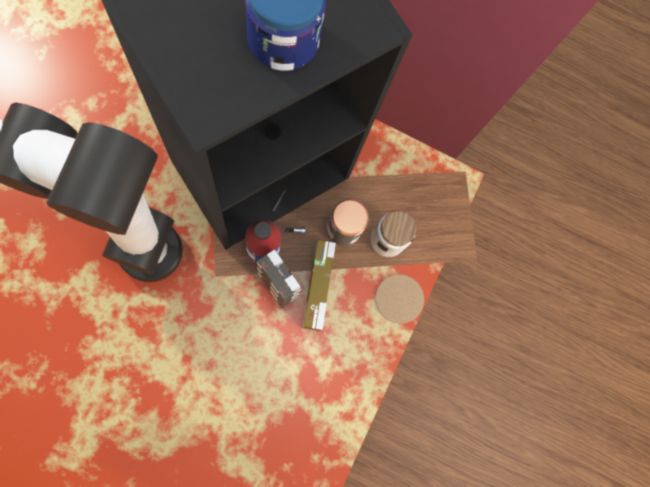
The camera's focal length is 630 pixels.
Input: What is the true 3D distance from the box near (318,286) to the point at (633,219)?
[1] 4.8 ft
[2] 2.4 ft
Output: [1] 4.8 ft
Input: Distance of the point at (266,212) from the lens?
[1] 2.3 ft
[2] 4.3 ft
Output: [2] 4.3 ft
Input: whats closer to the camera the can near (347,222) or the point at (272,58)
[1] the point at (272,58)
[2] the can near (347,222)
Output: [1] the point at (272,58)
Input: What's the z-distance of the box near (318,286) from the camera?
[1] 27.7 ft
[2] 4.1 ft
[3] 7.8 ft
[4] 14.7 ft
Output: [2] 4.1 ft
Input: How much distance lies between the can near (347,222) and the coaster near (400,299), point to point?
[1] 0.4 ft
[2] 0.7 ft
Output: [2] 0.7 ft
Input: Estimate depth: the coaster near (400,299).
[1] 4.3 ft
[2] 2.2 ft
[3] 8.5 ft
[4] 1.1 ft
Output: [1] 4.3 ft
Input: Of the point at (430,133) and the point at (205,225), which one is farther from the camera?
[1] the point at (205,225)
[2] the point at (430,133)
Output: [2] the point at (430,133)
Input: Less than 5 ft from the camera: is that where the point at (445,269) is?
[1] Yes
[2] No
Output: [2] No
